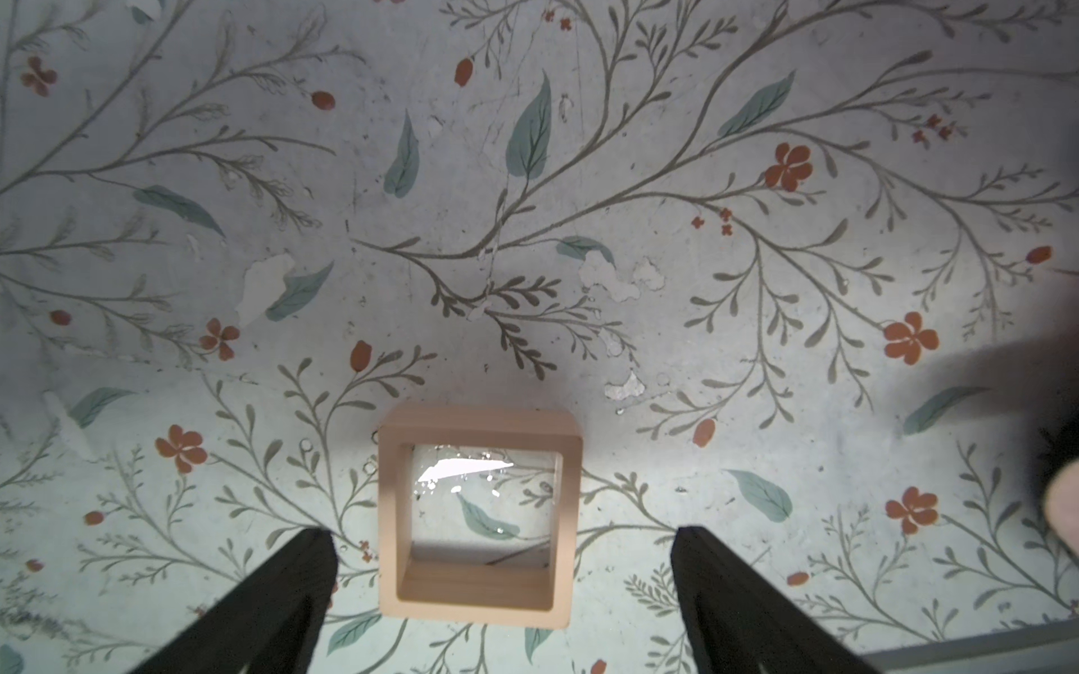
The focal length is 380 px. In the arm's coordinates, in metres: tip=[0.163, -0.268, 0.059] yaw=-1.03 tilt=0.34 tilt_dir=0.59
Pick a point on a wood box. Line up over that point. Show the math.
Wood box: at (476, 517)
Going straight down, the gripper lands at: (515, 454)
Error right in the picture ≈ -0.016 m
Error up in the picture ≈ -0.024 m
Picture right, in the arm's axes = (cos(yaw), sin(yaw)) = (cos(-1.03), sin(-1.03)) = (0.515, -0.857)
Picture up, in the arm's axes = (-sin(yaw), cos(yaw)) = (0.857, 0.515)
Move = error right × picture right + error up × picture up = -0.016 × (0.515, -0.857) + (-0.024) × (0.857, 0.515) = (-0.029, 0.001) m
New position = tip + move = (0.163, -0.268) + (-0.029, 0.001) = (0.134, -0.267) m
Length of the move = √((-0.029)² + 0.001²) = 0.029 m
Lined up before moving (within 0.02 m)? 0.029 ≥ 0.02, so no
